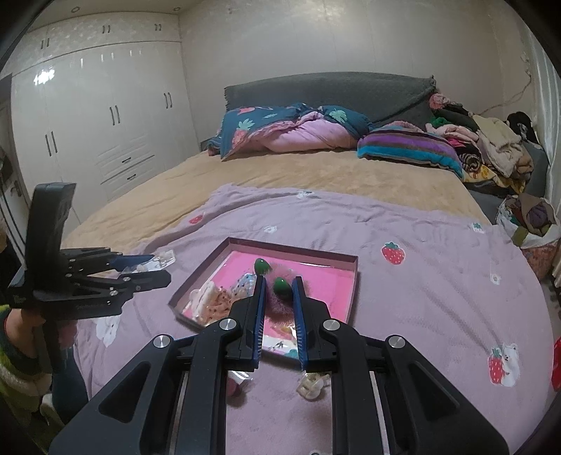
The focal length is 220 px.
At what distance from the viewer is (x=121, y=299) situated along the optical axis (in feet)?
0.420

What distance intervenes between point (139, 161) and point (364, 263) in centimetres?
250.4

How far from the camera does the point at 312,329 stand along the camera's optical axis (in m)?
0.078

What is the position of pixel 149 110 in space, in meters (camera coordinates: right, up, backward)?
(-1.522, 1.407, -1.903)

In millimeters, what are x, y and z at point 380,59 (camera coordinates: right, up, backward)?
(956, 1595, -1363)

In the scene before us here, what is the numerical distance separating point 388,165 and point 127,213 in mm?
1308

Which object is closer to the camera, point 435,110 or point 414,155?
point 414,155

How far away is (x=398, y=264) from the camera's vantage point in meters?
0.397

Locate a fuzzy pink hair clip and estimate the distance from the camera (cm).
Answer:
(280, 298), 12.0 cm

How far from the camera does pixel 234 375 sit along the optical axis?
0.248 metres

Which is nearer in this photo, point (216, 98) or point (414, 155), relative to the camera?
point (414, 155)

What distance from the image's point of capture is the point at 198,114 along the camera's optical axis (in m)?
2.467

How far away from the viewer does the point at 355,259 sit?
0.401 metres

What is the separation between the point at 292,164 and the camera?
1094 millimetres

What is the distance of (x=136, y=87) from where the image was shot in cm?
163.3

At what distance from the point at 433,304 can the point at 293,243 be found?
1.106ft

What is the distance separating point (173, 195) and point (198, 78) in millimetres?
2224

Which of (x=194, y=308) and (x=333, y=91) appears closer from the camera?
(x=194, y=308)
